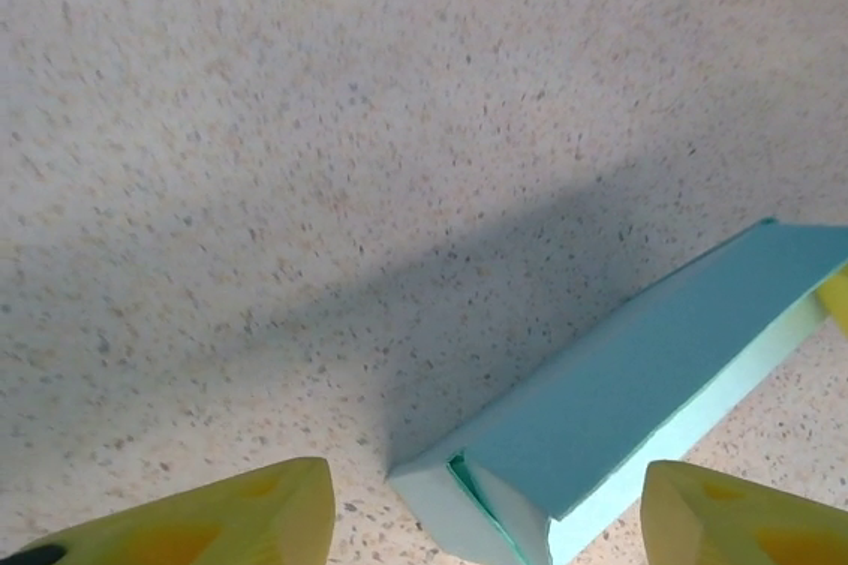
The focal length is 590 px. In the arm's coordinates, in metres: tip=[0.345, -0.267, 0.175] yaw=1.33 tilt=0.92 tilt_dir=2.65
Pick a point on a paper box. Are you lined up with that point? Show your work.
Paper box: pixel (528, 481)
Spot straight below the gripper: (364, 509)
Offset right in the image ≈ 0.023 m
Offset up in the image ≈ 0.004 m
Image right, in the arm's axes = (cos(yaw), sin(yaw)) = (cos(1.33), sin(1.33)) = (0.238, 0.971)
Image up, in the arm's axes = (-sin(yaw), cos(yaw)) = (-0.971, 0.238)
Move = offset right × image right + offset up × image up = 0.023 × (0.238, 0.971) + 0.004 × (-0.971, 0.238) = (0.002, 0.023) m
Goal = tip + move = (0.345, -0.267) + (0.002, 0.023) = (0.347, -0.244) m
Length of the move = √(0.002² + 0.023²) = 0.023 m
Lined up (within 0.02 m)? 0.023 ≥ 0.02, so no
